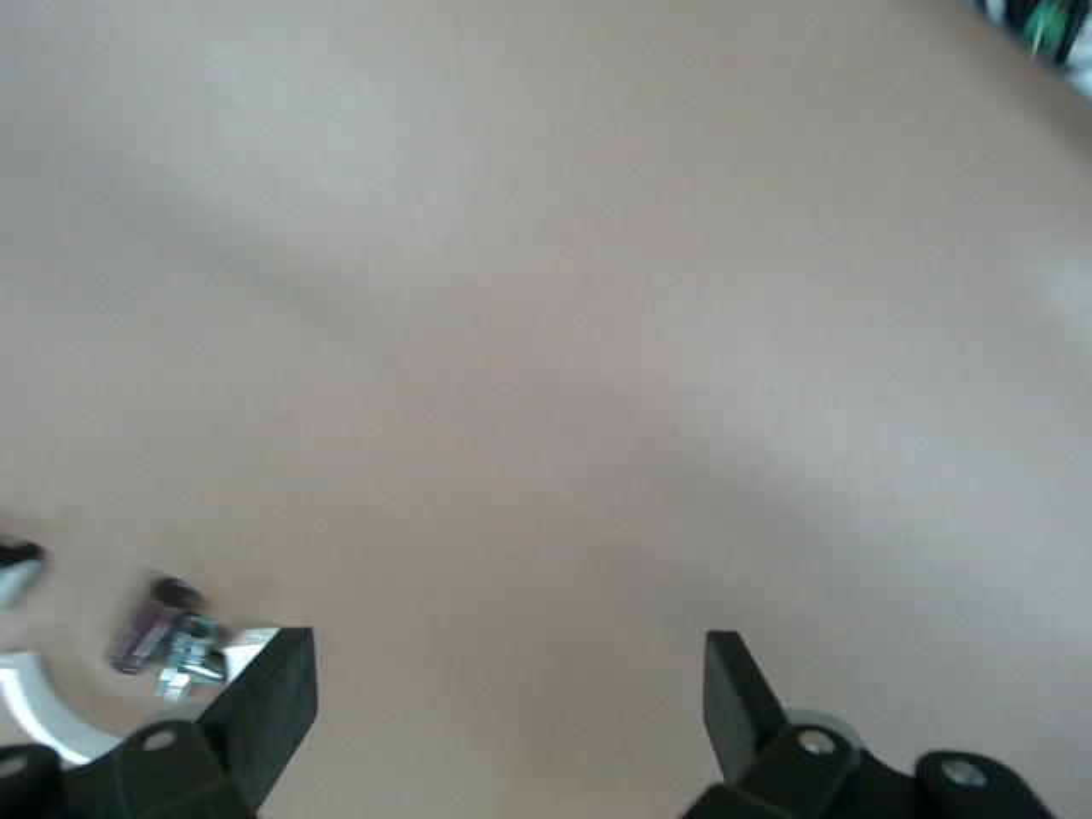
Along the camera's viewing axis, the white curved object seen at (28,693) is 45.2 centimeters out.
